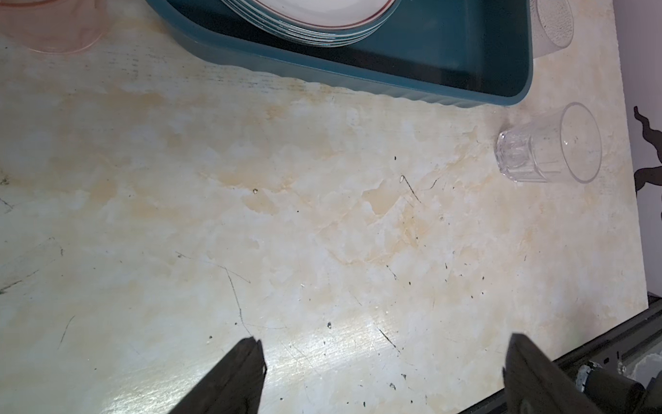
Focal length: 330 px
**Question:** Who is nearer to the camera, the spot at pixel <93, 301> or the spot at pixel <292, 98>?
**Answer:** The spot at pixel <93, 301>.

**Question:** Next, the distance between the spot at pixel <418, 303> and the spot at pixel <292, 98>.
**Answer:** 8.8 inches.

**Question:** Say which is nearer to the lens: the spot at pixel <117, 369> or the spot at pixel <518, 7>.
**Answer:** The spot at pixel <117, 369>.

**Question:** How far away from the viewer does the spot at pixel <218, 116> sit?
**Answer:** 10.4 inches.

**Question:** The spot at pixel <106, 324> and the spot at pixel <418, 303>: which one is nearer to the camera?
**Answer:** The spot at pixel <106, 324>.

